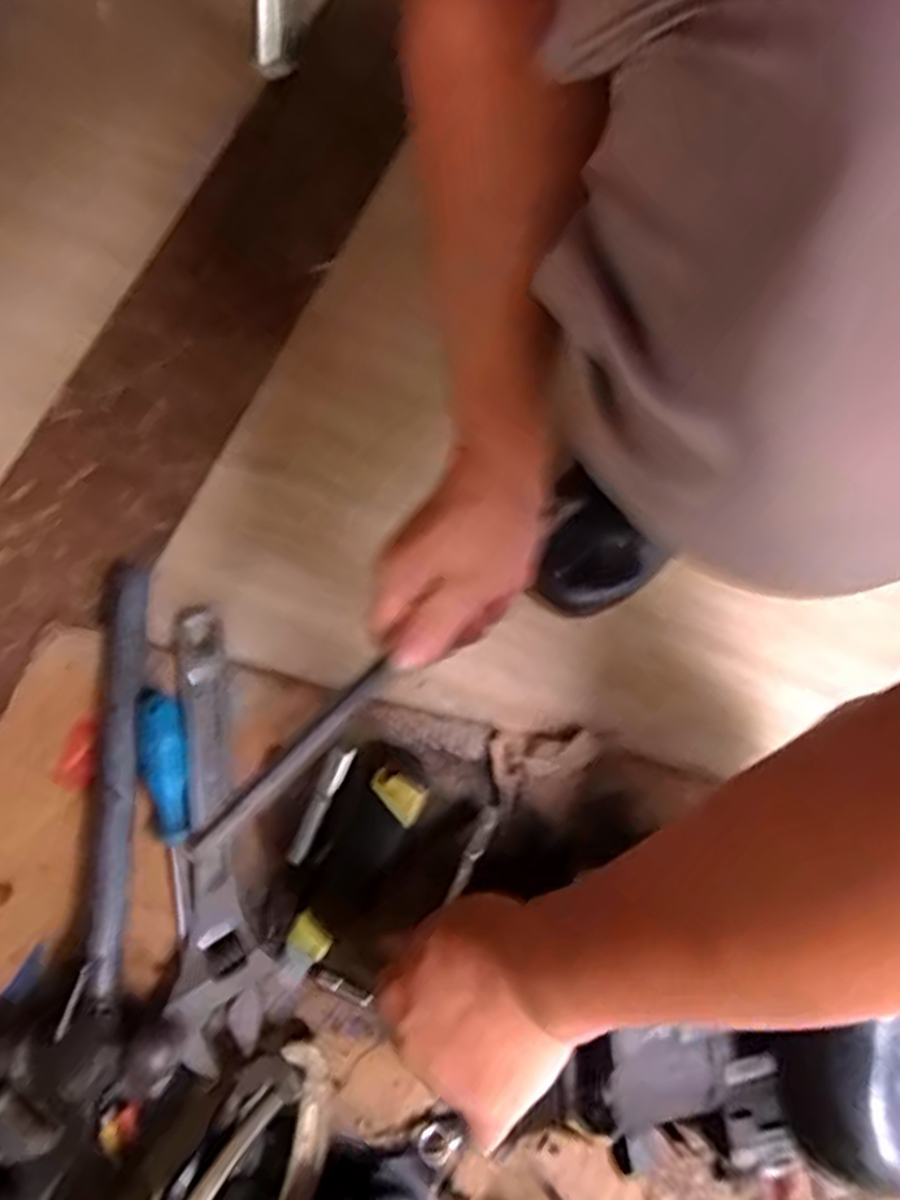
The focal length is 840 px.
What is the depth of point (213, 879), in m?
0.54
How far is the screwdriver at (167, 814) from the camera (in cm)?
54.4
